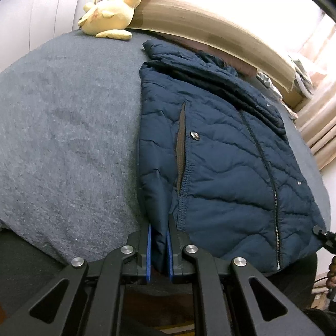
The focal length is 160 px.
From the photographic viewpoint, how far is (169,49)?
1.027ft

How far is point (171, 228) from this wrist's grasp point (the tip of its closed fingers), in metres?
0.037

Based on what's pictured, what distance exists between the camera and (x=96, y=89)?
20.8 centimetres

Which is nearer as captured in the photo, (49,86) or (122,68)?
(49,86)

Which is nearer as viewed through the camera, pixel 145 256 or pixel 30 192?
pixel 145 256

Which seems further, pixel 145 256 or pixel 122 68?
pixel 122 68

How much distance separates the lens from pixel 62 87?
0.611ft

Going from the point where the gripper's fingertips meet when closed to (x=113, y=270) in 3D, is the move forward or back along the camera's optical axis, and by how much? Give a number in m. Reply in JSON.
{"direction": "back", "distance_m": 0.071}

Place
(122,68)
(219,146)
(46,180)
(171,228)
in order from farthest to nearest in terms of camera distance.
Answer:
(122,68) → (219,146) → (46,180) → (171,228)

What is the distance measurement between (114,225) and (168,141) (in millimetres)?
107

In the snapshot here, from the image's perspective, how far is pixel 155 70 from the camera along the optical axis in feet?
0.932

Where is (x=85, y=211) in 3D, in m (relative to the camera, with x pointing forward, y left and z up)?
(0.121, 0.072, -0.038)

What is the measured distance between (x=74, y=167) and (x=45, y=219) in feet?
0.191

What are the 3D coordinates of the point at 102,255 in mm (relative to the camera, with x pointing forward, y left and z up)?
(108, 53, -72)

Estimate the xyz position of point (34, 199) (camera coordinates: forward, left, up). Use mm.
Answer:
(102, 119, -26)

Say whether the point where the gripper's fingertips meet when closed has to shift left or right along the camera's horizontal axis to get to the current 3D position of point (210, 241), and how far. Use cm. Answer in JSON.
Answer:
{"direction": "right", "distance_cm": 5.3}

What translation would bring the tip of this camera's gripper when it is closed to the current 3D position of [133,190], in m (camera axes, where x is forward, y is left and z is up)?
(0.023, 0.025, 0.022)

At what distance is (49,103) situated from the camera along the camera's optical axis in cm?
16.3

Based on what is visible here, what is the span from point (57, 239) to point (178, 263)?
0.333 ft

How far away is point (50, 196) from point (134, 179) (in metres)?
0.085

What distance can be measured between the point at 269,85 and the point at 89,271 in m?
1.433

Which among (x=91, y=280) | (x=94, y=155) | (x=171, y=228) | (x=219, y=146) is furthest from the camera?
(x=219, y=146)

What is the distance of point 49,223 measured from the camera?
0.100m

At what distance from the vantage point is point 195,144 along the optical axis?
20.1cm

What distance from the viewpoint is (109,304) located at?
0.123ft

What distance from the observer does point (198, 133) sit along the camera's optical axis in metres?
0.216

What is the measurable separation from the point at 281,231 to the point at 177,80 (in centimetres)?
32.8
